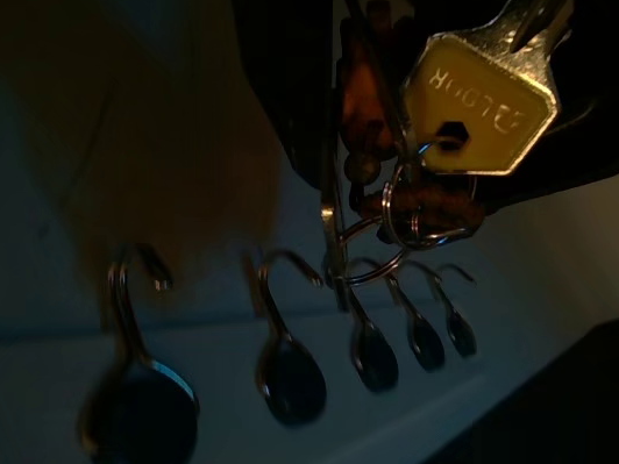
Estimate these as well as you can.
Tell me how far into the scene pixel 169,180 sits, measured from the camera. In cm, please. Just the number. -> 11.7
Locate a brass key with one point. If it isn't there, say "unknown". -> 484,109
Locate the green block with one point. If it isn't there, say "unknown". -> unknown
